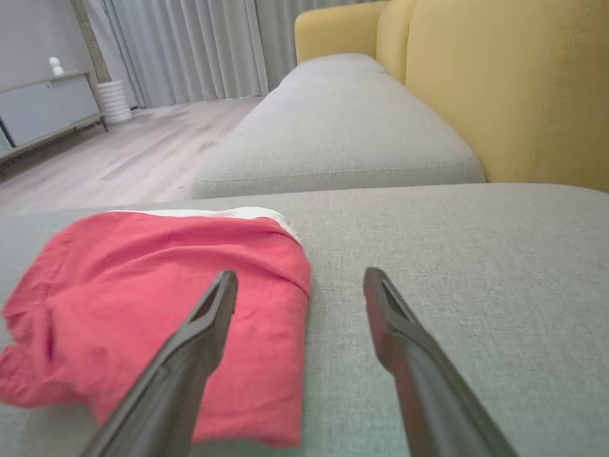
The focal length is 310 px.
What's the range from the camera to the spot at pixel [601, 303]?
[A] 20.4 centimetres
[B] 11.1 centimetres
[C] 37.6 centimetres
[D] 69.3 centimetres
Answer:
[A]
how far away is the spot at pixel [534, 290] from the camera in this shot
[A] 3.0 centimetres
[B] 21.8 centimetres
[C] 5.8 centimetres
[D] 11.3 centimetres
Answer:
[B]
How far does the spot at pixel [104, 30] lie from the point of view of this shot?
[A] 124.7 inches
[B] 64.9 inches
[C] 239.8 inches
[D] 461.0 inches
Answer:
[A]
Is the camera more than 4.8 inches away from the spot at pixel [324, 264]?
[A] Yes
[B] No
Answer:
[A]
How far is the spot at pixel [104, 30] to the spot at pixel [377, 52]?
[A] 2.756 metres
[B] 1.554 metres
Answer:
[A]
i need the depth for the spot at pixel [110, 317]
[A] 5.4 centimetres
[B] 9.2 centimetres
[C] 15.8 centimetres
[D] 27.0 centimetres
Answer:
[C]
